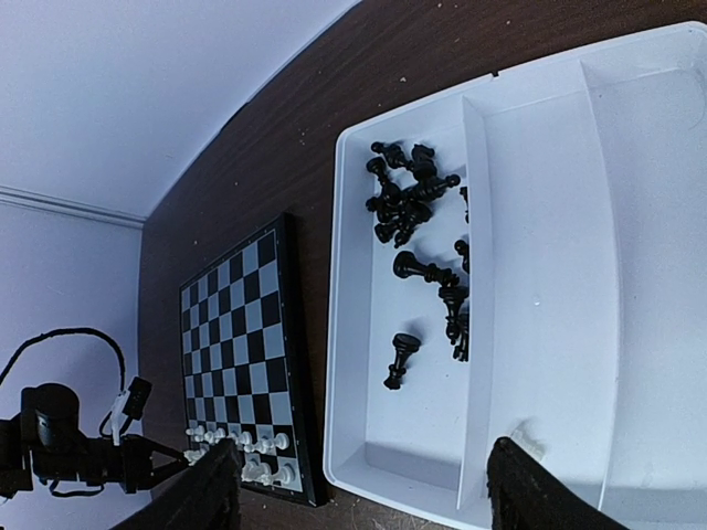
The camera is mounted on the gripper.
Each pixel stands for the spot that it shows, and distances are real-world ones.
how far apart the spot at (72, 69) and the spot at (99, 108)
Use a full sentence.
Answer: distance from the spot at (72, 69) to the spot at (99, 108) is roughly 9.9cm
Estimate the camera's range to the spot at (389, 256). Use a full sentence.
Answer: From where the picture was taken, the spot at (389, 256) is about 28.3cm away.
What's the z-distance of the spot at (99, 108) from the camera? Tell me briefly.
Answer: The camera is separated from the spot at (99, 108) by 48.6cm.
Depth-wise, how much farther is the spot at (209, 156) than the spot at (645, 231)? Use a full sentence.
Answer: The spot at (209, 156) is more remote from the camera than the spot at (645, 231) by 42.0cm.
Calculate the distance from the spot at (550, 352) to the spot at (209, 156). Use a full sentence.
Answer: The vector from the spot at (550, 352) to the spot at (209, 156) has a length of 58.1cm.
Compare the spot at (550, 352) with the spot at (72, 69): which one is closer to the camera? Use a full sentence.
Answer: Between the spot at (550, 352) and the spot at (72, 69), the one that comes first in depth is the spot at (550, 352).
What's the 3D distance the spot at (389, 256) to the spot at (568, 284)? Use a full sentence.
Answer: The distance from the spot at (389, 256) to the spot at (568, 284) is 13.5cm.
